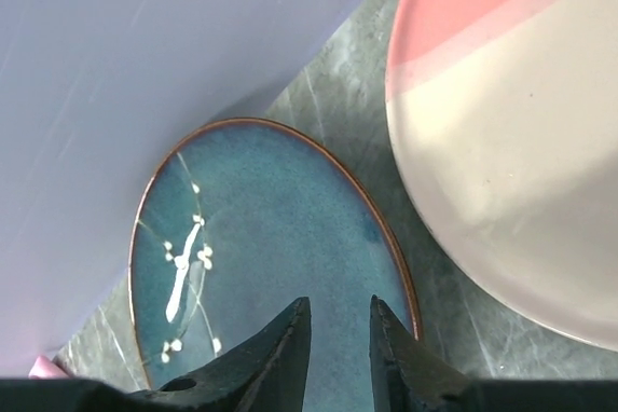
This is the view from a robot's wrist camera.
Operator: Am I, at my fingertips, closer than 200 millimetres to the teal plate at pixel [270, 270]?
Robot: Yep.
Operator: sideways offset the pink-cream plate at pixel [561, 161] vs gripper
A rough figure will do.
Robot: Right 83 millimetres.
Operator: What's the forward offset of the pink-cream plate at pixel [561, 161] from the fingertips along the tool axis? A rough figure will do.
Robot: About 47 millimetres.
